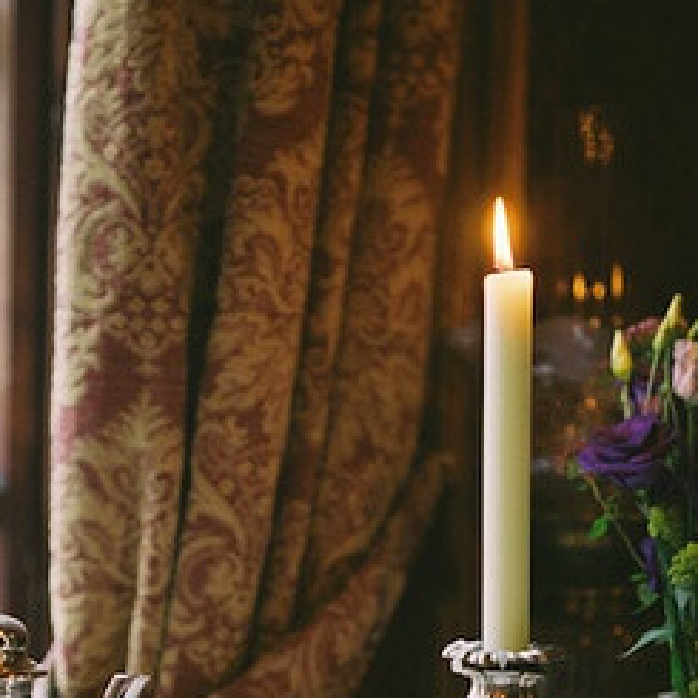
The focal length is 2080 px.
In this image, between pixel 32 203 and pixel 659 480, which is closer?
pixel 659 480

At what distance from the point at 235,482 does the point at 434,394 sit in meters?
0.21

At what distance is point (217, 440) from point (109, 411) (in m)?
0.08

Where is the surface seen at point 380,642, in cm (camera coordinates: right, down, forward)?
(3, 23, 165)

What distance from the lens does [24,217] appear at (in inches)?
67.5

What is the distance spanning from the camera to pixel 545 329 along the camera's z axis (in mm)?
1574

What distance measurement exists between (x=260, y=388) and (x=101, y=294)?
0.14 meters

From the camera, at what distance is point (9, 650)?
3.63 ft

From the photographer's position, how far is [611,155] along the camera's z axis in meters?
1.66

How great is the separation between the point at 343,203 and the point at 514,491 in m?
0.52

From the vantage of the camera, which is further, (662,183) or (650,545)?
(662,183)

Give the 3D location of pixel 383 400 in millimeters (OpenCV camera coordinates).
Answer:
(26, 40, 1625)

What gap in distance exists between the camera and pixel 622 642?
1487 millimetres

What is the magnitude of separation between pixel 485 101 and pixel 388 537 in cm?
36

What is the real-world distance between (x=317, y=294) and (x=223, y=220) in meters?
0.09

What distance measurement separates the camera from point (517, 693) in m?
1.13

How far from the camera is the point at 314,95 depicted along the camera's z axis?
1587mm

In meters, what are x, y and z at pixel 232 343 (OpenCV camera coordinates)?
(-0.09, 0.00, 1.55)

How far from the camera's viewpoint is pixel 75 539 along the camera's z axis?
60.4 inches

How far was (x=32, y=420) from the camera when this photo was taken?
1711 millimetres
